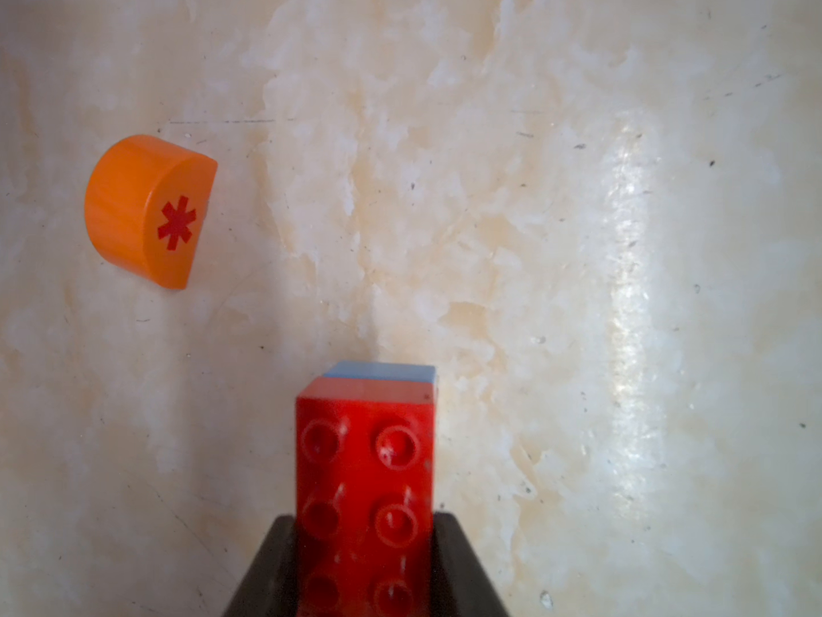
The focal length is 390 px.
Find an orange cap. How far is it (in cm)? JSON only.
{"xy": [148, 190], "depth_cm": 16.0}
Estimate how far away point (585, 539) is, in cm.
16.8
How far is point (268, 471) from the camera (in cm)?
20.0
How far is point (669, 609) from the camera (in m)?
0.163
